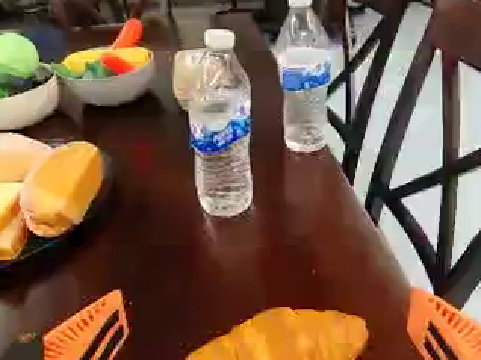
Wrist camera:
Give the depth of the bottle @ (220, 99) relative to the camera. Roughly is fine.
About 35 cm

